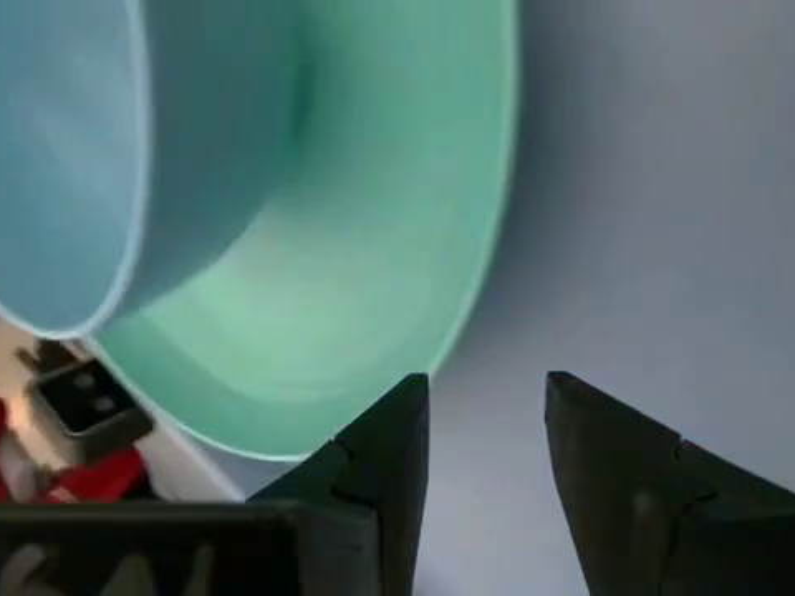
Q1. If I want the jaws centered on the bowl at (96, 108) vertically in the wrist view, how far up or down do I go? Roughly is fine.
A1. 54 mm up.

Q2. sideways offset the bowl at (96, 108) vs gripper
Roughly is fine.
A2. Probably 127 mm to the left.

Q3. By how much should the gripper move forward to bring its tips level with the bowl at (96, 108)? Roughly is fine.
A3. 99 mm along the approach axis.

